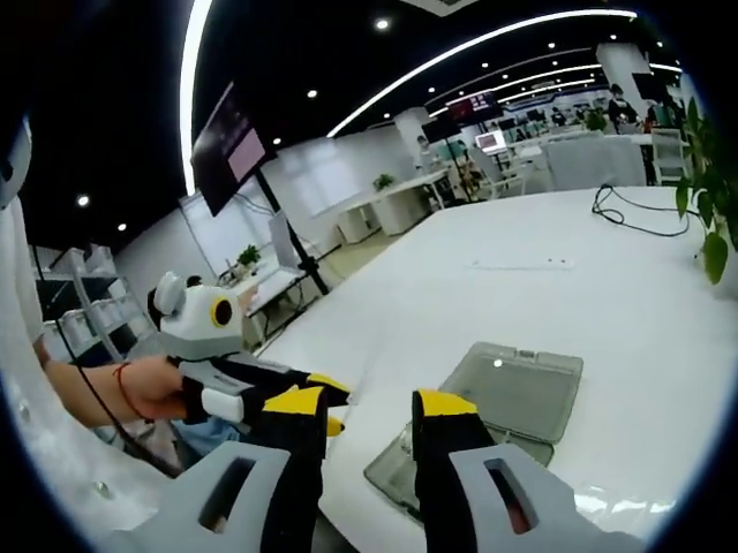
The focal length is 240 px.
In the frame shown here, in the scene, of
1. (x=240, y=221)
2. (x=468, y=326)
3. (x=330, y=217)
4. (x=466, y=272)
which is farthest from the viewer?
(x=330, y=217)

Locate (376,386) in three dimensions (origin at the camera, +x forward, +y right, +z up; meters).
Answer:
(0.376, 0.011, -0.171)

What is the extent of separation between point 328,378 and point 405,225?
399.2 centimetres

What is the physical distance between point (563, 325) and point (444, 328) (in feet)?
0.70

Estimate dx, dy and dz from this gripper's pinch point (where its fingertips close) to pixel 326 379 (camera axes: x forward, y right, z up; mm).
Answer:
(69, -40, -21)

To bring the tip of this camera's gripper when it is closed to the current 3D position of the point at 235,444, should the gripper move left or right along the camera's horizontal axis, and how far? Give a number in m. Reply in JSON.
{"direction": "left", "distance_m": 0.043}

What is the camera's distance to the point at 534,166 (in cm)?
176.6

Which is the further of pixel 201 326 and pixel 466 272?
pixel 466 272

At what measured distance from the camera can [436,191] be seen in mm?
3654

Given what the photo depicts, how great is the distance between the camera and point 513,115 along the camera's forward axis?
4.78 m

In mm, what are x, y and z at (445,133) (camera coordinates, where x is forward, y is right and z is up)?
(2970, 1111, 2186)

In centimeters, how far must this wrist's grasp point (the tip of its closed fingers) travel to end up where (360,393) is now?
27.8

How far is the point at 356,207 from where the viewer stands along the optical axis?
443.1 cm

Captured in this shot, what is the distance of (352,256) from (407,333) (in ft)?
12.65

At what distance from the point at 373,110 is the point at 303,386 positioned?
6215mm

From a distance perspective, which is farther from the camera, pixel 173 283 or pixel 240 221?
pixel 240 221

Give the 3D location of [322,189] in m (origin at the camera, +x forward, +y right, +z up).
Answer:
(5.196, -1.073, 2.109)

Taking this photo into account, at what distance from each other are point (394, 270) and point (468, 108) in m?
2.37

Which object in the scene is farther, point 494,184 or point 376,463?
point 494,184

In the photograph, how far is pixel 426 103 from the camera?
481.4 cm

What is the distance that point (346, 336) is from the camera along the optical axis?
0.56 m

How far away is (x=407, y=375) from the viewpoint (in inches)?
14.46

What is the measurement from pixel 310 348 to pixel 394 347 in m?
0.24

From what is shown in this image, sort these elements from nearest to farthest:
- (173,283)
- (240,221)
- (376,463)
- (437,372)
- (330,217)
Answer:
(173,283)
(376,463)
(437,372)
(240,221)
(330,217)

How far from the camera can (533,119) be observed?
4.47m

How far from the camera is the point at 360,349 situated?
48.8 cm

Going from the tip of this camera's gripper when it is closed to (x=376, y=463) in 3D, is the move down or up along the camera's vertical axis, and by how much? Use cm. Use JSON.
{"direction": "down", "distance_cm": 12.9}
